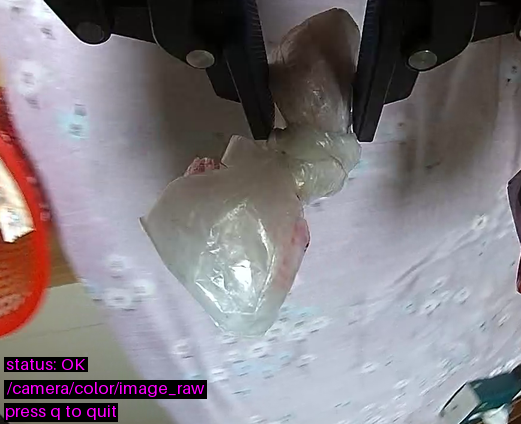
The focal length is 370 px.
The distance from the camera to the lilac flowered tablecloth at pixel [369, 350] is 15 inches.
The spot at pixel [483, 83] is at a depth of 10 inches.
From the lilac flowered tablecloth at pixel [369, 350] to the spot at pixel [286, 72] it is 15 inches.
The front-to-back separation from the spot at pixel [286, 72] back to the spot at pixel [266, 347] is 10 inches.
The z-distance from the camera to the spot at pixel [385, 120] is 10 inches.
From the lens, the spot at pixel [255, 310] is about 5 inches away.
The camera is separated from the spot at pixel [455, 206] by 12 inches.
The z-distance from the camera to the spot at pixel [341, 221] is 11 inches.
